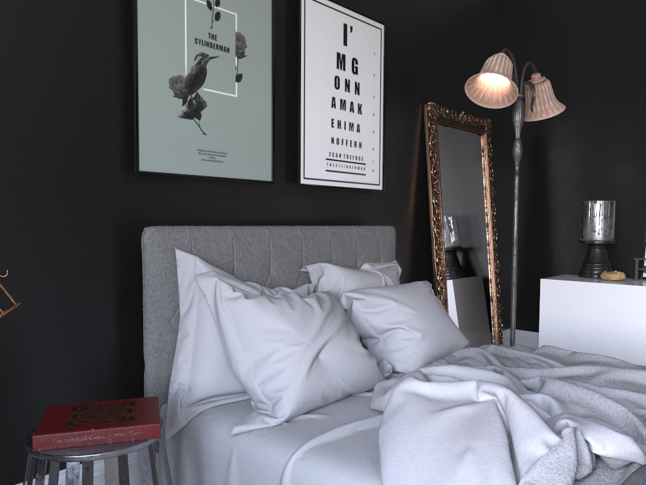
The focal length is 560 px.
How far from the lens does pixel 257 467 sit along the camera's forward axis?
1.90 metres

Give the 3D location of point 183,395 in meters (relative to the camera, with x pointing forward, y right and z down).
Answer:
(2.22, -0.55, 0.56)

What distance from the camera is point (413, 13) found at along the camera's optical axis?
3.91 m

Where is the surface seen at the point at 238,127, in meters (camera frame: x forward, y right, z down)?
(2.75, -0.41, -0.62)

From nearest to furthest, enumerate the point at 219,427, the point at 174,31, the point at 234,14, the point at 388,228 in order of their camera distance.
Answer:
the point at 219,427 < the point at 174,31 < the point at 234,14 < the point at 388,228

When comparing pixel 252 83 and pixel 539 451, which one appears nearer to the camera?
pixel 539 451

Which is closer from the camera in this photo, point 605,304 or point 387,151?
point 387,151

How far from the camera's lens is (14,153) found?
6.75 ft

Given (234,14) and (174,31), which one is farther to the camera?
(234,14)

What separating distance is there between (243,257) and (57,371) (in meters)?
0.92

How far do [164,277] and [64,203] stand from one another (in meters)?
0.49

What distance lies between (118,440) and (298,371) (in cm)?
70

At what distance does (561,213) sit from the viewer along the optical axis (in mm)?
4940

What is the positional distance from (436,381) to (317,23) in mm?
2178

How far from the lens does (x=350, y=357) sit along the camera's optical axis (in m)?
2.29

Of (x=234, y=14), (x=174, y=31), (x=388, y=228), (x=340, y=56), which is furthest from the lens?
(x=388, y=228)

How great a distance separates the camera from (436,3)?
412 cm

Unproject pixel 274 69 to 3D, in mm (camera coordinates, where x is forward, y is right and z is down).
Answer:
(2903, -250, -954)

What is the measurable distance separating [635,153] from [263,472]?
4.11 m

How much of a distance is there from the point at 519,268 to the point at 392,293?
282 cm

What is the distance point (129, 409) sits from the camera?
179 cm

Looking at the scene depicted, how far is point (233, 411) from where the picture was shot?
217 centimetres

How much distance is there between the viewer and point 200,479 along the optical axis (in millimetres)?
2125
